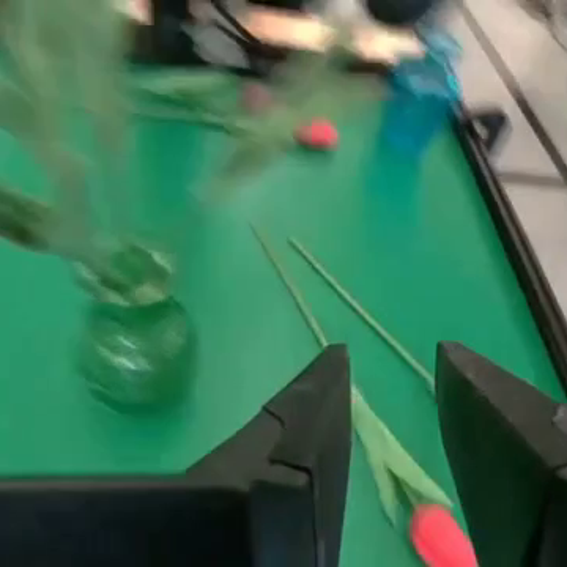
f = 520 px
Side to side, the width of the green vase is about 0.06 m.
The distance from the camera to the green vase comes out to 0.30 m.
